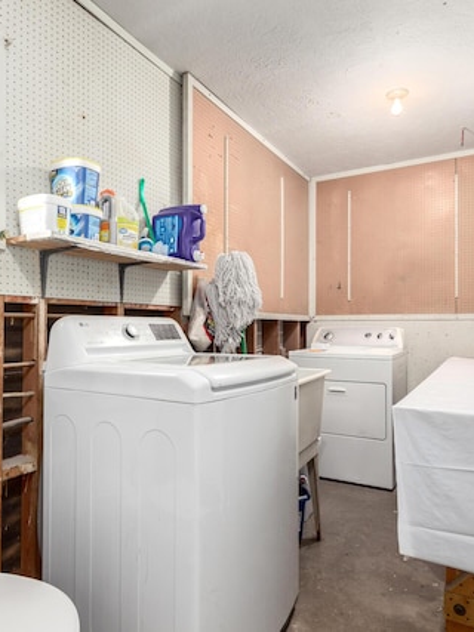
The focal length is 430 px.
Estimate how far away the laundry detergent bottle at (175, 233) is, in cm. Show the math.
Edges: (186, 204), (186, 261)
True size ≈ 27.3 cm
Size in the image = 261 - 204 = 57 px
Distance from the camera = focal length · true size / size in the image = 430 · 27.3 / 57 = 205.9 cm
